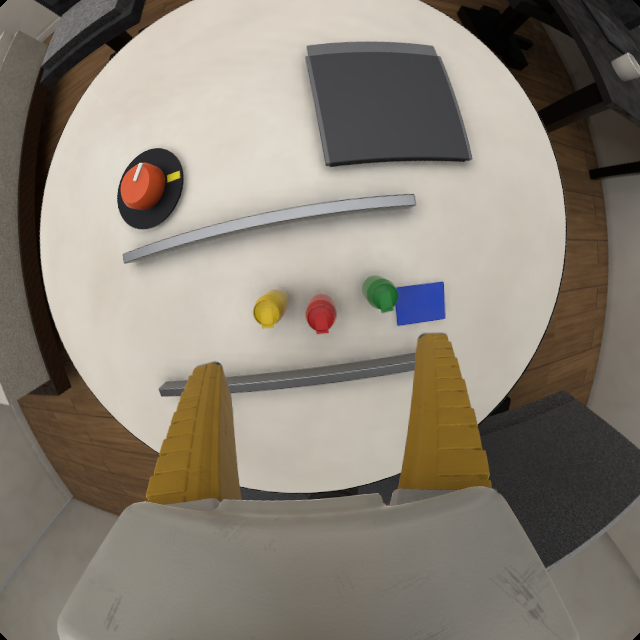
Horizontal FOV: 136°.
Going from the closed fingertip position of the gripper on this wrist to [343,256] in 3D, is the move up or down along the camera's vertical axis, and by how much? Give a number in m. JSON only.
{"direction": "up", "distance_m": 0.114}

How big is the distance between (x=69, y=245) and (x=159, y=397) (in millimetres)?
345

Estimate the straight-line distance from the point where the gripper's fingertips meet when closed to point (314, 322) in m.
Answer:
0.137

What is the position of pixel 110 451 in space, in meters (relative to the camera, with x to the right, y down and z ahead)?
(-1.540, 0.967, 1.394)

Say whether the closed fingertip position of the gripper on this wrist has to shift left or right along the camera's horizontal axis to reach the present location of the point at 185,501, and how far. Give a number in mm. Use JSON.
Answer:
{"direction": "left", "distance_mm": 36}

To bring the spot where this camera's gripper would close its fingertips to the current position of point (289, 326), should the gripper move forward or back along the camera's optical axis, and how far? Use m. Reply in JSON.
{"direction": "forward", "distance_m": 0.207}

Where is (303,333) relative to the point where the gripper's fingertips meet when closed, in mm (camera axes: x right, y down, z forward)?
(-23, -12, 209)

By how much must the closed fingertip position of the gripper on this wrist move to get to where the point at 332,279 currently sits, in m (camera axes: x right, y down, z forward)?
(0.017, -0.084, 0.190)

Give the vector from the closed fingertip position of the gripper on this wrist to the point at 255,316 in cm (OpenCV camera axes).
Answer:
(-7.3, -3.5, 13.3)

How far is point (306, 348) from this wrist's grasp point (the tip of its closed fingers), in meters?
0.216

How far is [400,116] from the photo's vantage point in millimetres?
278

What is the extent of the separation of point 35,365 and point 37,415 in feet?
4.693

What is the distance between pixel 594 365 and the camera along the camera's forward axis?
1.161 metres

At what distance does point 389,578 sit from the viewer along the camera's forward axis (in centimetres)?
2.5

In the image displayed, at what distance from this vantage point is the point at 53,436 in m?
1.439

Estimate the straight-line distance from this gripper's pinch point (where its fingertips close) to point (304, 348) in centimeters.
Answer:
21.6

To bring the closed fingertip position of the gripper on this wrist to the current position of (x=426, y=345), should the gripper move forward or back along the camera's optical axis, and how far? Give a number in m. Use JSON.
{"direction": "back", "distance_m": 0.029}

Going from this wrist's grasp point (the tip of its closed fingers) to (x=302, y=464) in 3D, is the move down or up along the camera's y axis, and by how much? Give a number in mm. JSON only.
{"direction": "down", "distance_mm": 230}

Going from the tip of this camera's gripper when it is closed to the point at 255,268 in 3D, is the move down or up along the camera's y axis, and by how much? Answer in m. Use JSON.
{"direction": "up", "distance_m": 0.100}

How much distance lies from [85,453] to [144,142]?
245.2 centimetres
